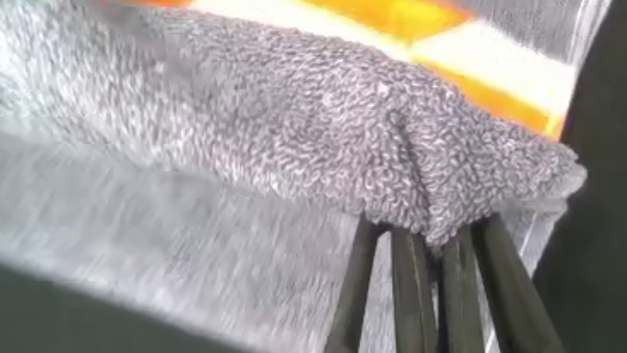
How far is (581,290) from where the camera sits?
6.70 inches

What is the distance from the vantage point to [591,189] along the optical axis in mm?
167

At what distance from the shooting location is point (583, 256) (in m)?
0.169

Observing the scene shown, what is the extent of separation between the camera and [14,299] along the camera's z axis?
21.1 centimetres

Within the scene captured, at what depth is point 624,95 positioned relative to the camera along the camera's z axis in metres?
0.163

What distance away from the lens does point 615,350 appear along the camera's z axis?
6.68 inches

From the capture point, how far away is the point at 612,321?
0.555ft
